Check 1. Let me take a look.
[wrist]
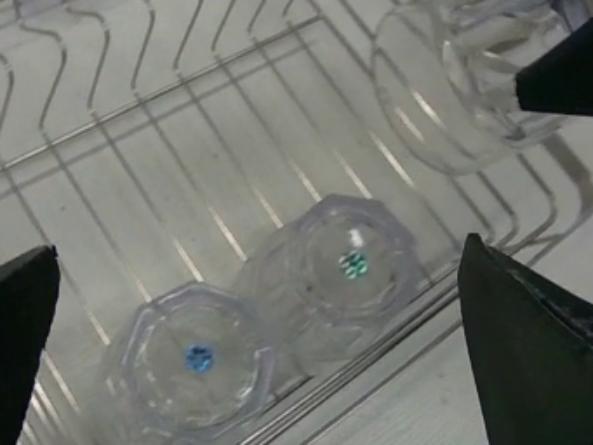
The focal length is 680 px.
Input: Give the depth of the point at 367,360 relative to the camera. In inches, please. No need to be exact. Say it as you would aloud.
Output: seventeen inches
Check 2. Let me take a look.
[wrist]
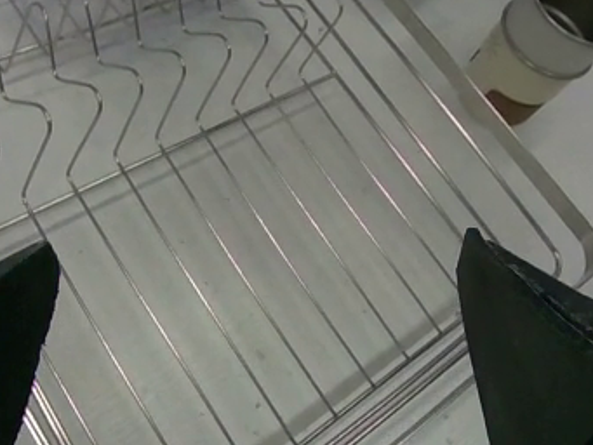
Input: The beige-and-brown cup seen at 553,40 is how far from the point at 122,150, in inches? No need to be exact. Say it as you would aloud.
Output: twelve inches
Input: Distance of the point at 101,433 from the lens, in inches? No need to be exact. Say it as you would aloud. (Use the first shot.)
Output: fifteen inches
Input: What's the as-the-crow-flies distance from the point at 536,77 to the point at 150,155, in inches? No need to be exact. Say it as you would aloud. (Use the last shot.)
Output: eleven inches
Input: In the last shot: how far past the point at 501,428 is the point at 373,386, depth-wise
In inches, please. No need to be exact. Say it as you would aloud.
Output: twelve inches
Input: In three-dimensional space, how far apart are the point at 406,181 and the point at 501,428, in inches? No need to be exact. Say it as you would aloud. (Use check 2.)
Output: fifteen inches
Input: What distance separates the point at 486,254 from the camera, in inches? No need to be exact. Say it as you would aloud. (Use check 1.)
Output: five inches
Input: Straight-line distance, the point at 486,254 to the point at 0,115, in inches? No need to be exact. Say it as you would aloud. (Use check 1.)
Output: fourteen inches
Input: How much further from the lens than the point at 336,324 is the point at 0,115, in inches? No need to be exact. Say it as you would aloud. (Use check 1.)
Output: four inches
